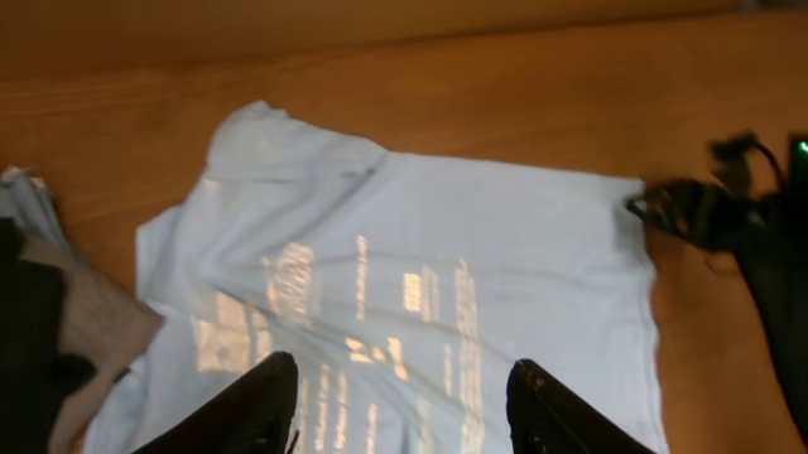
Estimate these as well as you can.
- Check whether the T-shirt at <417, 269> sits less than 20 centimetres away from the jaw tips. Reply YES or NO.
- NO
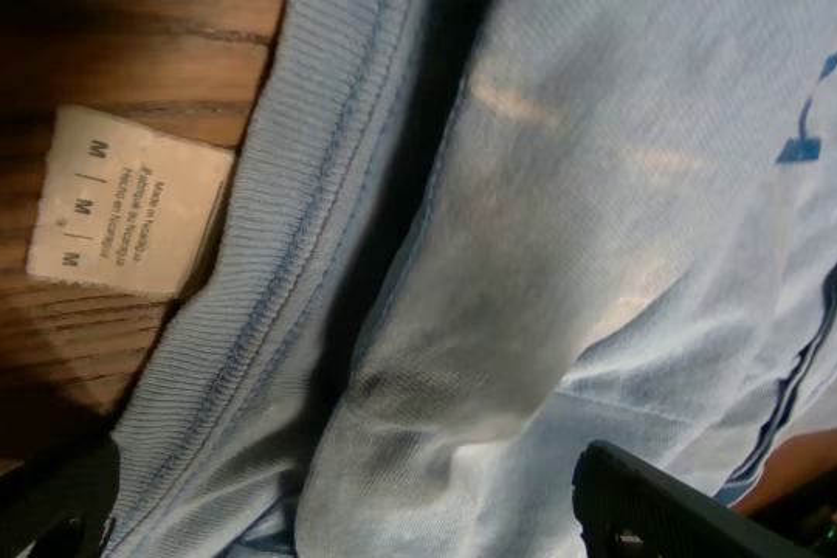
- Check whether the grey garment at <603, 310> sits less than 10 centimetres away from the jaw tips. Reply YES or NO.
- YES
